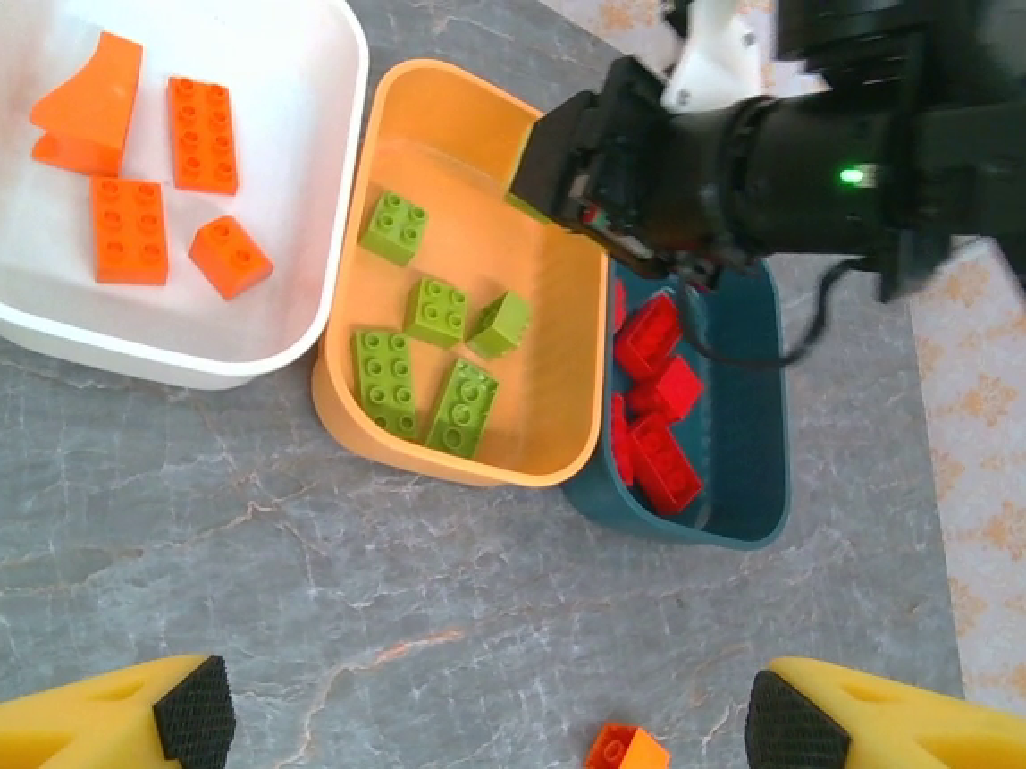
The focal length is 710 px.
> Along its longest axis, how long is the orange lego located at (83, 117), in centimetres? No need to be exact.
about 6 centimetres
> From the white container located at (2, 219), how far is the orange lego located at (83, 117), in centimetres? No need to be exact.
about 6 centimetres
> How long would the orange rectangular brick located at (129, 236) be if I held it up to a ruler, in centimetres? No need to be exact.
about 5 centimetres
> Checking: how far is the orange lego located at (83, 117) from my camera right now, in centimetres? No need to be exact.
about 33 centimetres
